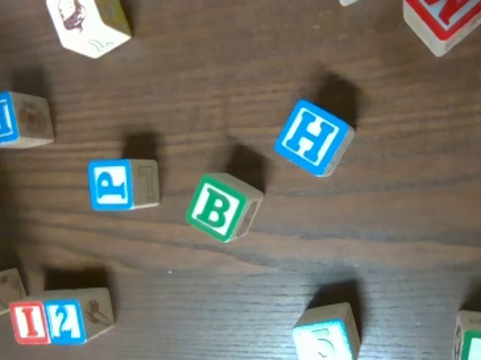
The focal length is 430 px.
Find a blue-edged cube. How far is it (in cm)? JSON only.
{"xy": [13, 112], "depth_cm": 26.7}
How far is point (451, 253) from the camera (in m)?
0.238
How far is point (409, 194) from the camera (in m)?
0.240
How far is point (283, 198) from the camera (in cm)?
25.9
